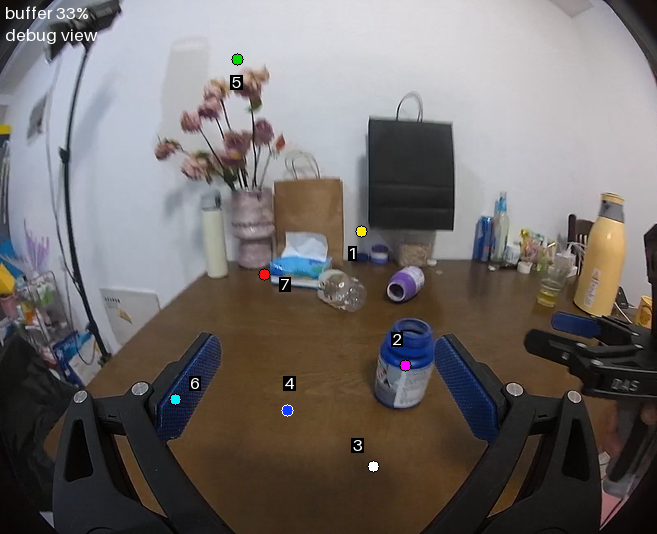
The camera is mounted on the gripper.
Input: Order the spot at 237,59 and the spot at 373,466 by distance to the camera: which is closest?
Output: the spot at 373,466
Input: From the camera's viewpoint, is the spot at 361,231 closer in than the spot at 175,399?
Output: nope
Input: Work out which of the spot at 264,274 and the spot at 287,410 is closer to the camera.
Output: the spot at 287,410
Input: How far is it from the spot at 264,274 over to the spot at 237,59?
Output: 76.4 centimeters
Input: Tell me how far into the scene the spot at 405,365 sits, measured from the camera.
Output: 23.3 centimeters
